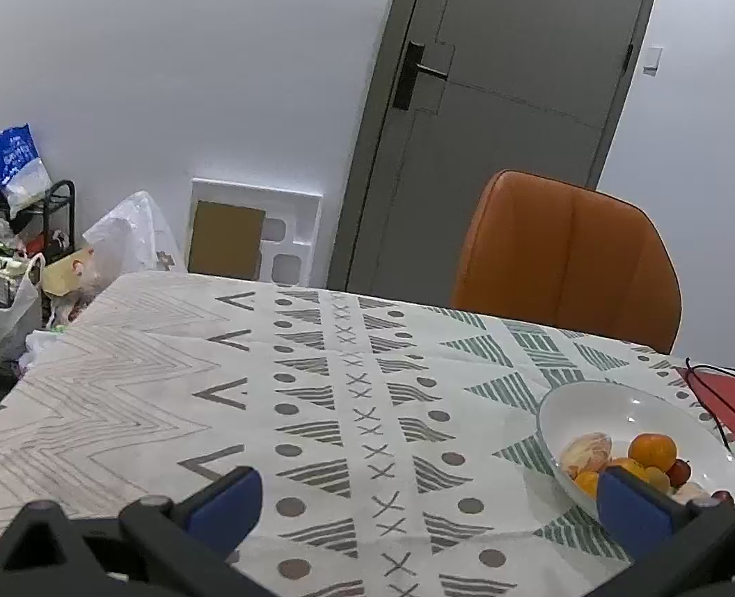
How far off is point (229, 273) from whoever took this picture?
1.78 meters.
How far off is point (392, 433) from whoever took this picture?
0.38 meters.
How far off is point (69, 70) from whoever took this picture?
1.49 meters.
How far off is point (631, 199) from whoever took this picture?
1.55 meters.
How far off is point (110, 72) from whoever took this picture?
1.52 meters.
